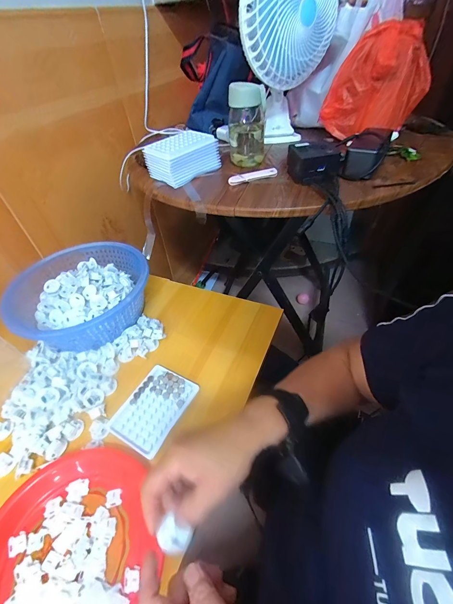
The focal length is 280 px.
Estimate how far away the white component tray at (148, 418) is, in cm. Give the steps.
Opposite edges: (175, 373), (127, 445)
Real size ≈ 14.3 cm
Apparent size = sqrt((175 - 127)^2 + (445 - 373)^2) = 87 px
Depth = focal length * real size / apparent size = 280 * 14.3 / 87 = 46.0 cm
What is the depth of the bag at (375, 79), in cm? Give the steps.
Opposite edges: (422, 22), (339, 139)
Real size ≈ 28.8 cm
Apparent size = sqrt((422 - 339)^2 + (139 - 22)^2) = 143 px
Depth = focal length * real size / apparent size = 280 * 28.8 / 143 = 56.4 cm
